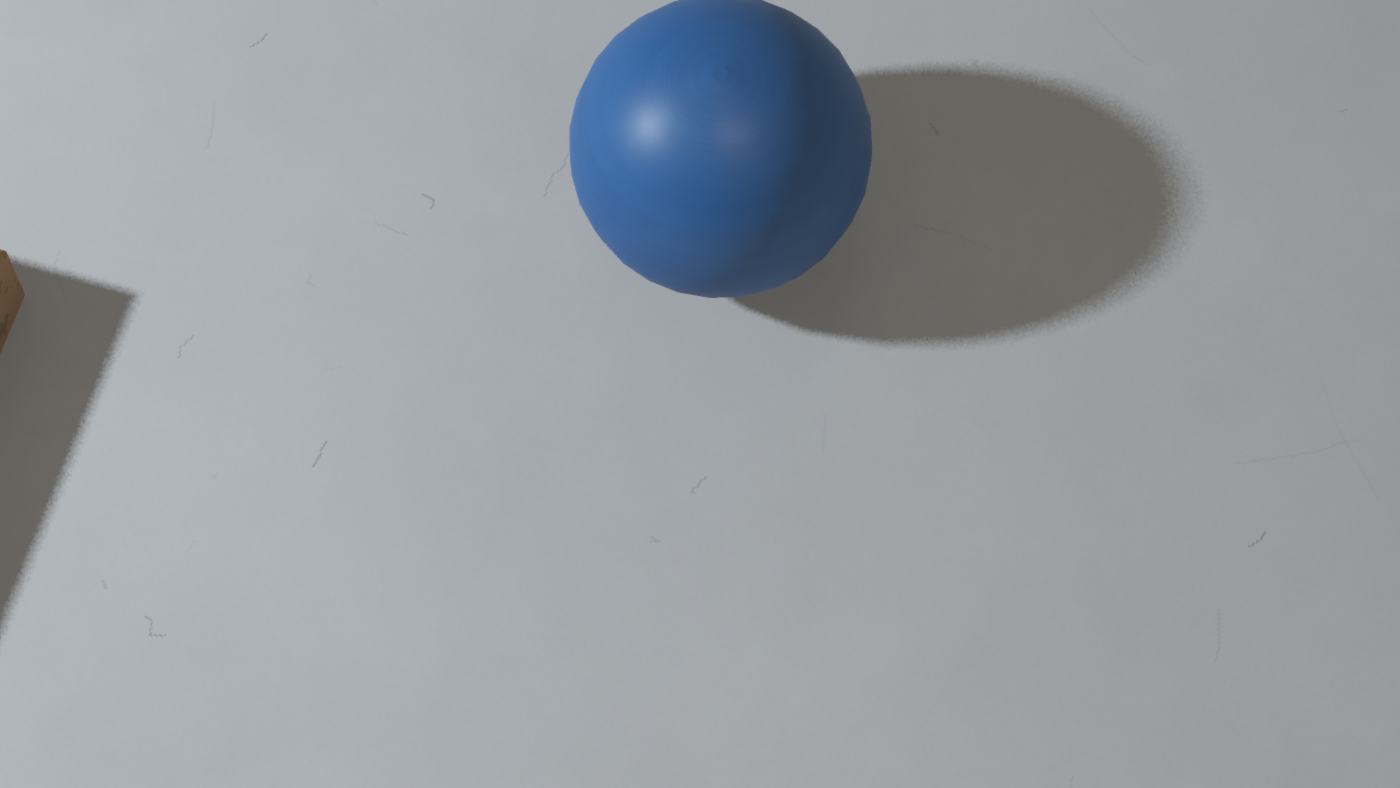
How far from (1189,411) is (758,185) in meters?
0.098

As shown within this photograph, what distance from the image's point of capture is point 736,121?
65.3 centimetres

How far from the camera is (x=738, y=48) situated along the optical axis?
65.8 centimetres

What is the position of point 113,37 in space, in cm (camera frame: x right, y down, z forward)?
(-11.7, -7.1, 72.4)

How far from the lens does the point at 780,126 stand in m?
0.655

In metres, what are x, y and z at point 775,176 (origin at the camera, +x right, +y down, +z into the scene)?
(0.014, -0.039, 0.656)

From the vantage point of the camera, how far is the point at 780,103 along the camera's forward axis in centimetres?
65.6

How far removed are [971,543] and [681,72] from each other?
0.104 m

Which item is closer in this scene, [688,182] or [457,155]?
[688,182]

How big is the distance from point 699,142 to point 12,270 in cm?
13.7

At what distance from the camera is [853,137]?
667mm

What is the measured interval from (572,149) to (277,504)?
0.087 metres

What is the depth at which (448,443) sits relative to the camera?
2.261 ft

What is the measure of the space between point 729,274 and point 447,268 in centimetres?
6.5

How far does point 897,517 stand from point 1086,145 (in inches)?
3.42

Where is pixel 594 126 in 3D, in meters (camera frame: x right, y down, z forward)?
(-0.019, -0.049, 0.665)

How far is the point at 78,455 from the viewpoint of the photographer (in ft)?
2.261

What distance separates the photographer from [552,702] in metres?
0.669

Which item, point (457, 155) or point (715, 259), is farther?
point (457, 155)

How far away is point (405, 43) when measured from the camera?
723mm
